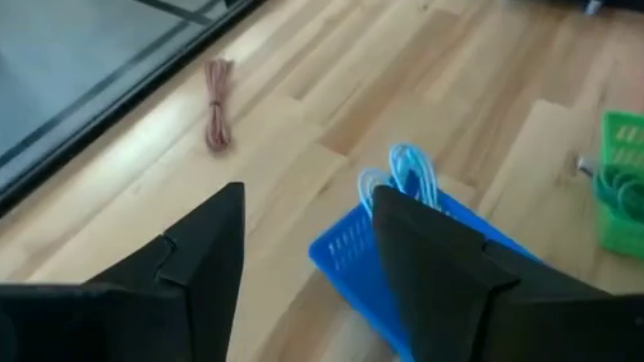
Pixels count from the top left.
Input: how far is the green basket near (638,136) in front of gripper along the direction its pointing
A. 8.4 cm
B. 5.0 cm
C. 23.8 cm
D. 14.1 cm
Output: C
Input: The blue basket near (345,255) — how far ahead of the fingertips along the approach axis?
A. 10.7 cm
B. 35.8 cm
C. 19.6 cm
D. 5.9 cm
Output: C
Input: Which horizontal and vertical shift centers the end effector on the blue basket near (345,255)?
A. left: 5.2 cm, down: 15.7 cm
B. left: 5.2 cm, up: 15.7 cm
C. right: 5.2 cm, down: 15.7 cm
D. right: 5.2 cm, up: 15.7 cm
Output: C
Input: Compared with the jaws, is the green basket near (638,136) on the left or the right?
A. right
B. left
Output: A
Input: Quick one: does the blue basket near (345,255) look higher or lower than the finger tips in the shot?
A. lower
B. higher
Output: A
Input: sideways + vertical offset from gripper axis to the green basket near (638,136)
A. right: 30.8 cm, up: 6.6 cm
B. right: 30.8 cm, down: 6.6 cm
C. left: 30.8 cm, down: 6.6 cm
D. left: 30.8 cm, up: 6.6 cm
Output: B
